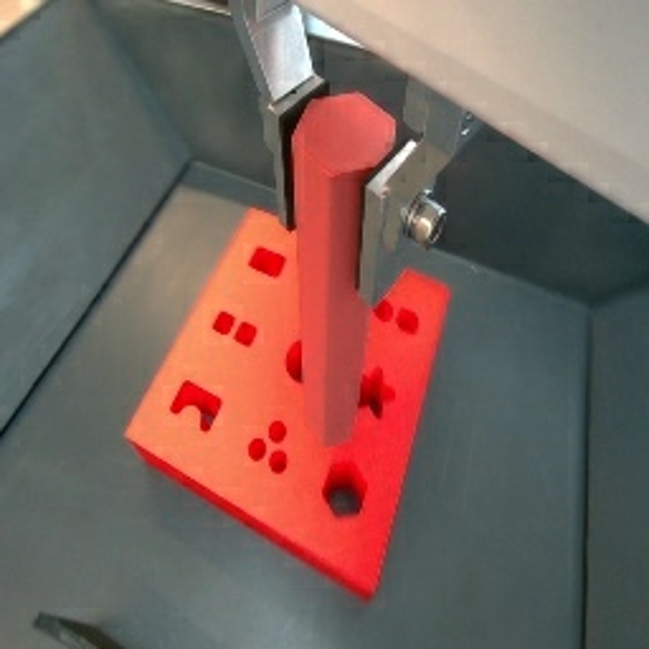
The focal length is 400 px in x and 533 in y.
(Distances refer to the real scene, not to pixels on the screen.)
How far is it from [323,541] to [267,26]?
267 mm

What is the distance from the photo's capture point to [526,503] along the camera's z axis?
0.36 meters

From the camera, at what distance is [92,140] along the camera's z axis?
18.94 inches

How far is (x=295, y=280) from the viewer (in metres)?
0.41

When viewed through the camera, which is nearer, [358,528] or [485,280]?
[358,528]

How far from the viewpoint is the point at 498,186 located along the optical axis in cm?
40.7

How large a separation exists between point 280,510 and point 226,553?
0.236 ft

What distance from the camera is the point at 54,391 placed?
413mm

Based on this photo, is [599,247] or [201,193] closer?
[599,247]

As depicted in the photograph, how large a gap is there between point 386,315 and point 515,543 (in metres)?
0.19

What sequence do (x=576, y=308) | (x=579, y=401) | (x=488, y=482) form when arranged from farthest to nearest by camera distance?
(x=576, y=308) > (x=579, y=401) > (x=488, y=482)

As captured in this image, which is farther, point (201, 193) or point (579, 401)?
point (201, 193)

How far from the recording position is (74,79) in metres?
0.48

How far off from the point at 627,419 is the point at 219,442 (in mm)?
362

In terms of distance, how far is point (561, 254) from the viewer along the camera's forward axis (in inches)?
16.71

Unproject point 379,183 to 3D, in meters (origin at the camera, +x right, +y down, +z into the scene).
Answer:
(0.017, -0.029, 0.109)

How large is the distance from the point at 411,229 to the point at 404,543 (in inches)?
11.45

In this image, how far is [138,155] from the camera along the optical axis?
1.689 feet

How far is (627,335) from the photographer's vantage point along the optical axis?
389mm

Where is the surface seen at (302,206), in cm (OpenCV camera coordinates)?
(-0.5, -2.9, 12.9)

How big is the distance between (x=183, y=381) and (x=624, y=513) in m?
0.38

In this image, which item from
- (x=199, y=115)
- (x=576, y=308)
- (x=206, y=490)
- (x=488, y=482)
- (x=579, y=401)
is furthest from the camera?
(x=199, y=115)

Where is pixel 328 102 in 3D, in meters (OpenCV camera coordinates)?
(0.004, -0.053, 0.125)
